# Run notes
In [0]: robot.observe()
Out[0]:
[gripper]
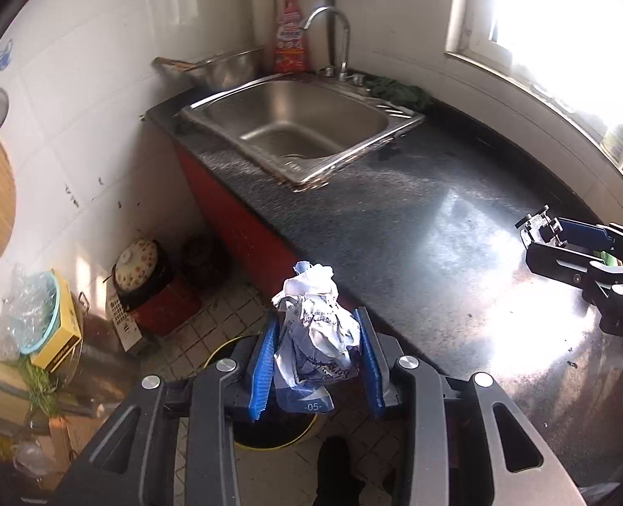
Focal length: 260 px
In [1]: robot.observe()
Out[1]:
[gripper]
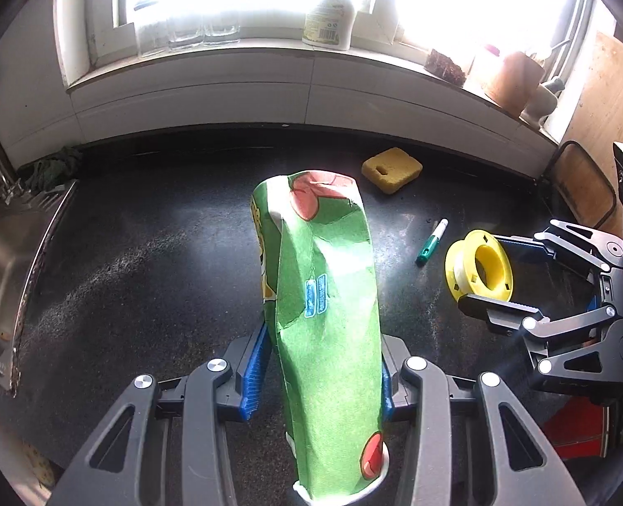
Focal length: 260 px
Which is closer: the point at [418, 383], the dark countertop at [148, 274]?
It looks like the point at [418, 383] is nearer.

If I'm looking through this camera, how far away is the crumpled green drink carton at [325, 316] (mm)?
That's 82 mm.

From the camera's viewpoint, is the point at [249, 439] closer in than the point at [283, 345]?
no

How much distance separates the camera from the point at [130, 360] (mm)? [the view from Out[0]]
Estimated at 829 mm.

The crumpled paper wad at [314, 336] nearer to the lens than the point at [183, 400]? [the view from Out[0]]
no

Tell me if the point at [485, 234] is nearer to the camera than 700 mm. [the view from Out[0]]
yes

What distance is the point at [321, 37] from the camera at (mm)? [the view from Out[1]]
Close to 279 mm.

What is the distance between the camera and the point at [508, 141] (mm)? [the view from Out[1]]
400 mm.

